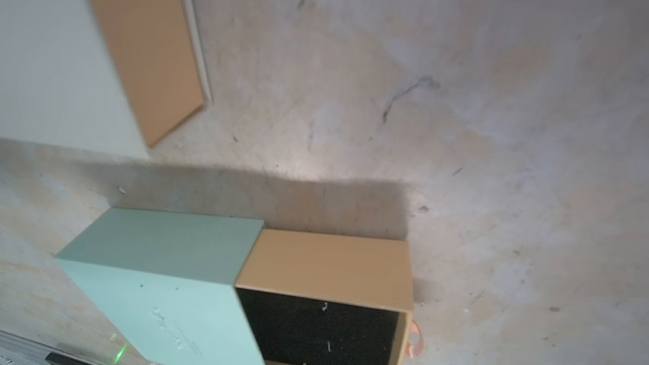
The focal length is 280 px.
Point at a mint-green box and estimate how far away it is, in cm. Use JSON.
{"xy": [154, 266], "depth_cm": 11.5}
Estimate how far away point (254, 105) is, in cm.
9.8
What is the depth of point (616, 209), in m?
0.087
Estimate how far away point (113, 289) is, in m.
0.128
